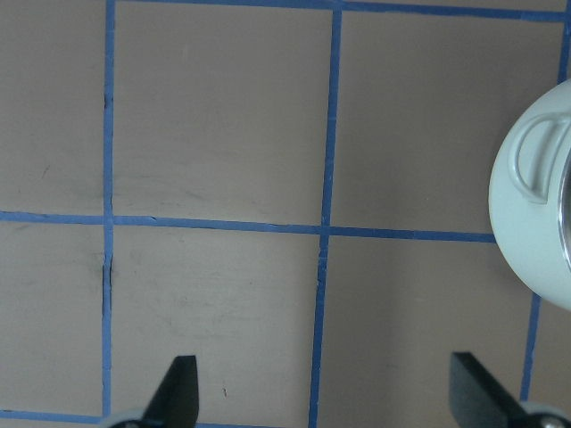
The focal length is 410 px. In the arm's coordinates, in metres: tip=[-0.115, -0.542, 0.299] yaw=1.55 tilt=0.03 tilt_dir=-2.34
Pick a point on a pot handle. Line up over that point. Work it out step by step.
Pot handle: pixel (533, 196)
Spot straight below the gripper: (305, 244)
Offset right in the image ≈ 0.188 m
Offset up in the image ≈ 0.055 m
Image right, in the arm's axes = (cos(yaw), sin(yaw)) = (cos(1.55), sin(1.55)) = (0.021, 1.000)
Image up, in the arm's axes = (-sin(yaw), cos(yaw)) = (-1.000, 0.021)
Move = offset right · image right + offset up · image up = 0.188 · (0.021, 1.000) + 0.055 · (-1.000, 0.021) = (-0.051, 0.189) m
Target = tip + move = (-0.115, -0.542) + (-0.051, 0.189) = (-0.166, -0.353) m
Distance to move = √((-0.051)² + 0.189²) = 0.196 m
Lined up already (within 0.02 m)? 0.196 ≥ 0.02, so no
